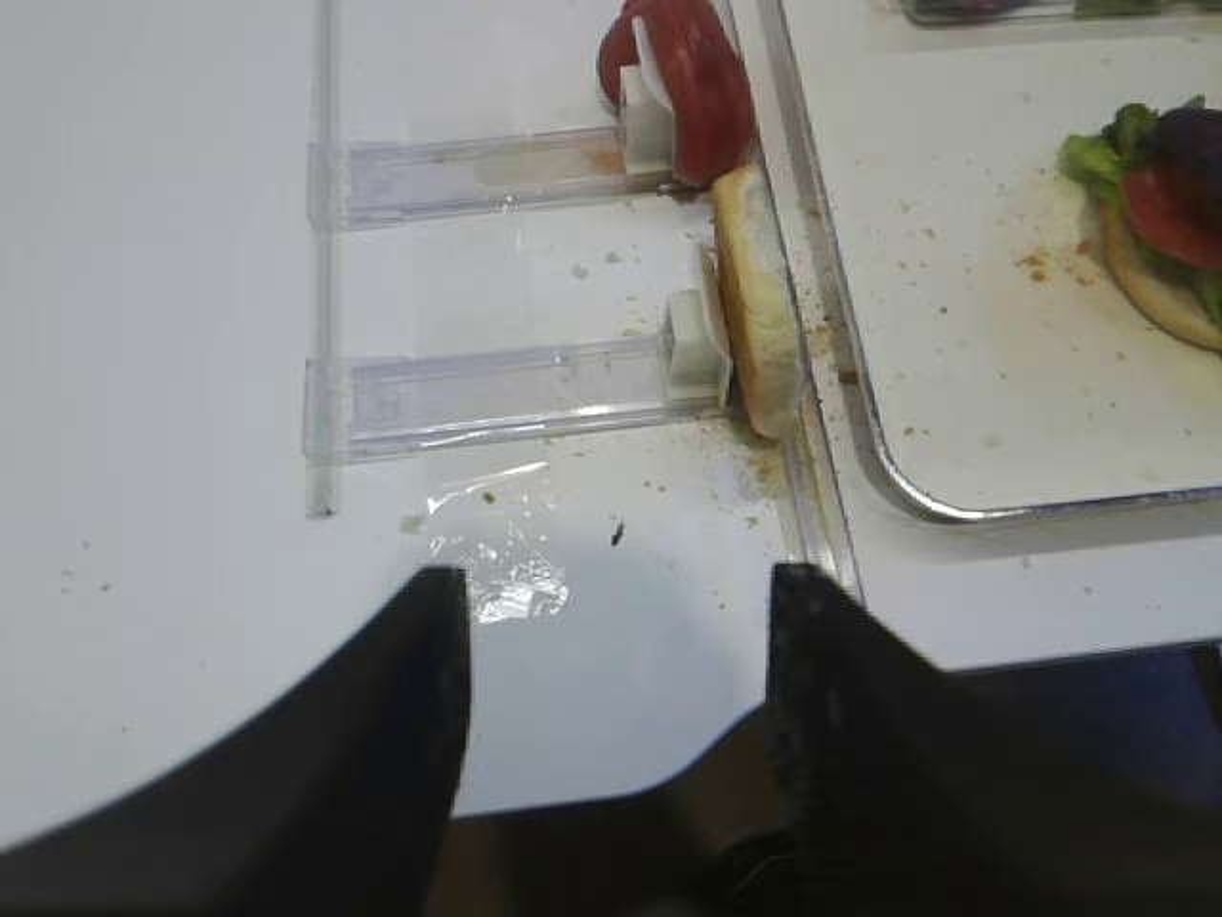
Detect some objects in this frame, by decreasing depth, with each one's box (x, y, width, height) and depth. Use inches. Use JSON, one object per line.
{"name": "white metal tray", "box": [785, 0, 437, 520], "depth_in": 13.7}
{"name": "clear plastic dispenser rack", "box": [304, 19, 427, 443], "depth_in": 13.7}
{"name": "bread slice", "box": [1100, 204, 122, 148], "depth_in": 13.6}
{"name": "red tomato", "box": [598, 0, 156, 187], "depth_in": 13.5}
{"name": "red tomato", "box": [1125, 164, 97, 107], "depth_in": 13.1}
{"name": "bread slice", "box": [712, 164, 88, 275], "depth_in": 10.6}

